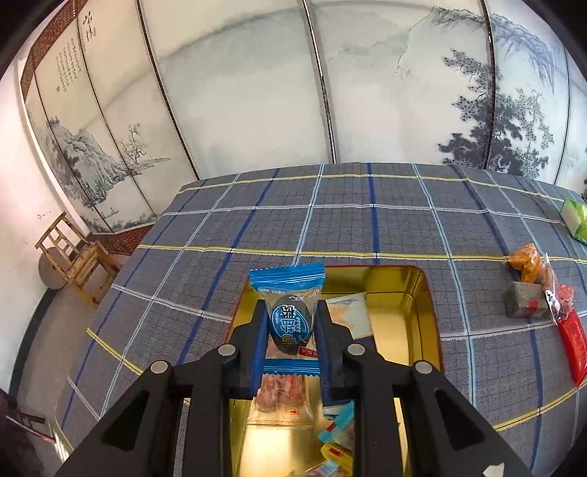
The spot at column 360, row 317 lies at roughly 8.1 inches from the camera.
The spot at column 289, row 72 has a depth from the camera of 18.2 inches.
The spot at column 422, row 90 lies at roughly 16.0 inches from the camera.
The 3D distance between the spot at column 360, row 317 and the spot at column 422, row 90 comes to 23.1 inches.
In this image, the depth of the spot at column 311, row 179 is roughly 17.8 inches.
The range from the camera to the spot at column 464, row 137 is 17.7 inches.
